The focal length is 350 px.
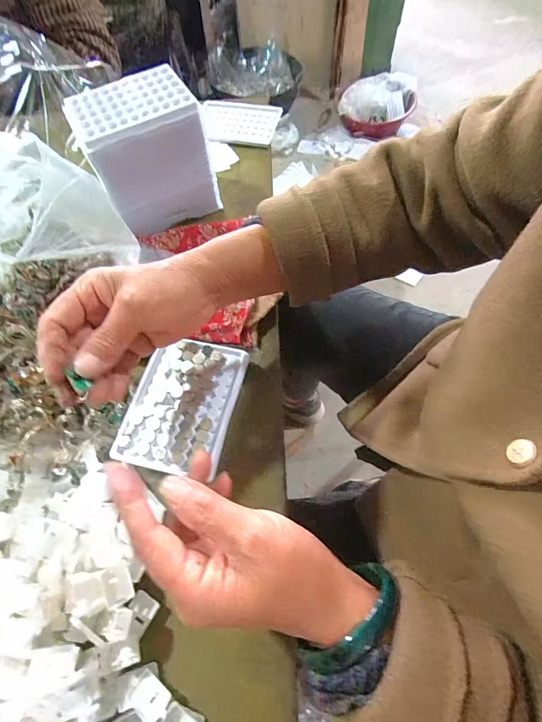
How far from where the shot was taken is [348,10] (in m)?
1.479

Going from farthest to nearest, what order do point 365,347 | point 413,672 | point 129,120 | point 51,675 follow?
point 365,347 → point 129,120 → point 51,675 → point 413,672

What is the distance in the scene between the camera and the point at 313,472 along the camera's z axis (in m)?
0.978

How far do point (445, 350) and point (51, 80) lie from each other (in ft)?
1.982

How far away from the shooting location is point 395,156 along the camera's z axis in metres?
0.274

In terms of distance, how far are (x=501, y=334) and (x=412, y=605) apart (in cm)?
16.3

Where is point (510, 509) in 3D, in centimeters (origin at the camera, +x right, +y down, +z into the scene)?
(13.0, 8.0, 19.2)

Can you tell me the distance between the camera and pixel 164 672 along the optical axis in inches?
10.11

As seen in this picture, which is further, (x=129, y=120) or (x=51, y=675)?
(x=129, y=120)

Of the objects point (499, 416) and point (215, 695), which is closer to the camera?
point (499, 416)

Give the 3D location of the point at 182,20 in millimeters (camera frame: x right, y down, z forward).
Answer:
(-361, -1384, 1435)

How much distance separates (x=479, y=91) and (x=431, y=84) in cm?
36.0

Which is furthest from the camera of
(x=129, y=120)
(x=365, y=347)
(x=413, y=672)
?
(x=365, y=347)

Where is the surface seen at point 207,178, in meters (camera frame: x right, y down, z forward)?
(-0.076, -0.222, 0.429)

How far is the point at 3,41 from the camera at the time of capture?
424 mm

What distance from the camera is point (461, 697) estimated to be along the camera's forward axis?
172 mm

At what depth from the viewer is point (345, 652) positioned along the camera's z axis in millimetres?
184

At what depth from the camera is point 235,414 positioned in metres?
0.342

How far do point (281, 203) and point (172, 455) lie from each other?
23.1 cm

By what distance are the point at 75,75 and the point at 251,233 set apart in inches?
17.51

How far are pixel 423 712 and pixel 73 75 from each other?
73.0 cm

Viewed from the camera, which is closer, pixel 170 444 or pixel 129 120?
pixel 170 444

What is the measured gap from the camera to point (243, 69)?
153.6 centimetres
